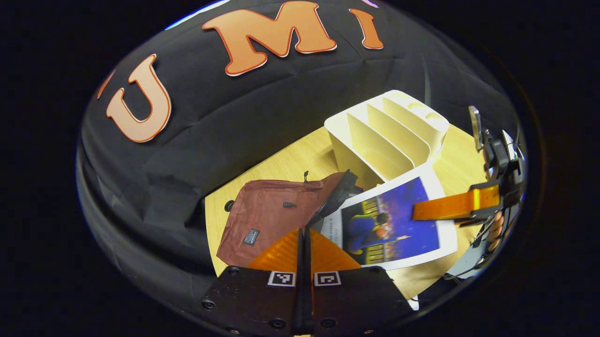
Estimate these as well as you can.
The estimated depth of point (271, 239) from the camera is 339mm.
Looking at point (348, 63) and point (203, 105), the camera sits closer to point (203, 105).
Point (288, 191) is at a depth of 420mm.
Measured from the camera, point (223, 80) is 305mm away.
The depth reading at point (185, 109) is 310mm.
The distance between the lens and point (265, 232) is 353mm.
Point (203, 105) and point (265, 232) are 445mm apart.
